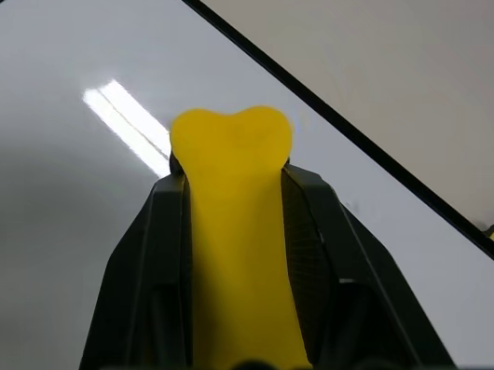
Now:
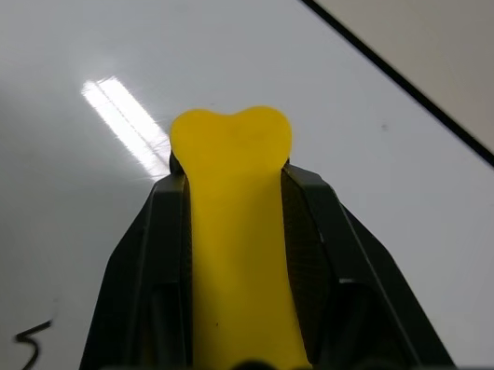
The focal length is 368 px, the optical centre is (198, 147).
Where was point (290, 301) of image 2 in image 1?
on the gripper
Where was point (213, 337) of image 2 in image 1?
moved
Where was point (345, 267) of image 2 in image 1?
on the gripper
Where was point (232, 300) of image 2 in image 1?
moved
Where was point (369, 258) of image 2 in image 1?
on the gripper
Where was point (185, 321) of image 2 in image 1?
on the gripper
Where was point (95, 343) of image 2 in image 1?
on the gripper
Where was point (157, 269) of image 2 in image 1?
on the gripper
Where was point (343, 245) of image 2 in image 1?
on the gripper
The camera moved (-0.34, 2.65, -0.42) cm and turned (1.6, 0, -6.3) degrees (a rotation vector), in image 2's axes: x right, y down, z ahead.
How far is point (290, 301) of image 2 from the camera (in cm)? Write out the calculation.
In image 1: it moves with the camera, so can't triangulate
Depth by eye ≈ 8.1 cm
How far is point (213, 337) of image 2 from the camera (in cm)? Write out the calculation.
In image 1: it moved, so can't triangulate
Depth by eye ≈ 7.9 cm
